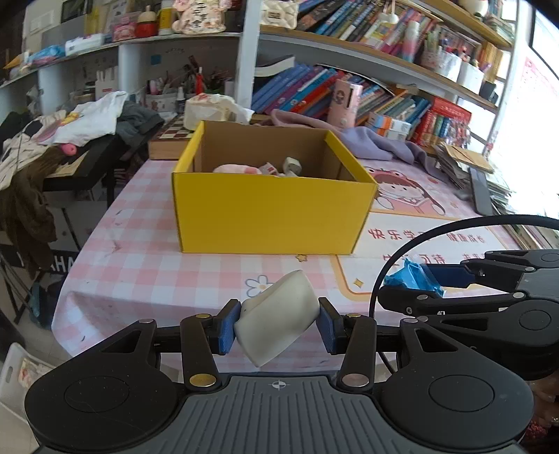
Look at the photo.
Determine the distance from the surface at (450,103) to the surface at (335,59). (Unit: cm) Roughly is fine. Leave out the unit. Answer: 49
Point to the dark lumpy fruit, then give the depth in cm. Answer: not in this picture
I'd like the distance from the camera to the surface at (464,97). (Unit: cm) Roughly is fine. Leave out the unit. Answer: 75
